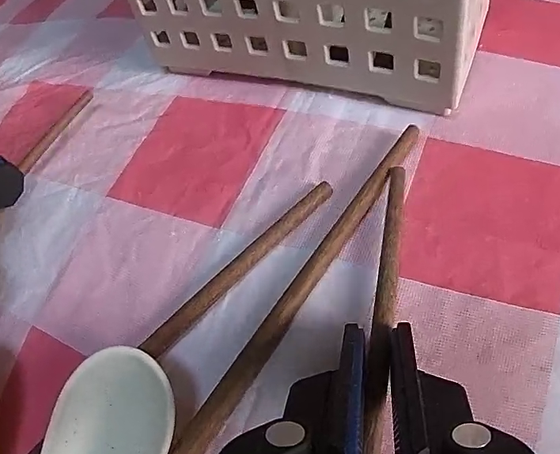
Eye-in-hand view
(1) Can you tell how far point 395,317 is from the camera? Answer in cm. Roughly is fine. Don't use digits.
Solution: Fourteen centimetres.
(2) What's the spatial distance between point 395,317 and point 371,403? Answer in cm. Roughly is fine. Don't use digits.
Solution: Three centimetres.
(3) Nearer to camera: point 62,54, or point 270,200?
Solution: Point 270,200.
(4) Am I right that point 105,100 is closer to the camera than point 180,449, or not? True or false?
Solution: False.
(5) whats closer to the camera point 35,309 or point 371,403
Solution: Point 371,403.
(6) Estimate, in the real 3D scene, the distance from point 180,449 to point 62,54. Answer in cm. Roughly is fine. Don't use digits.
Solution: Twenty-four centimetres.
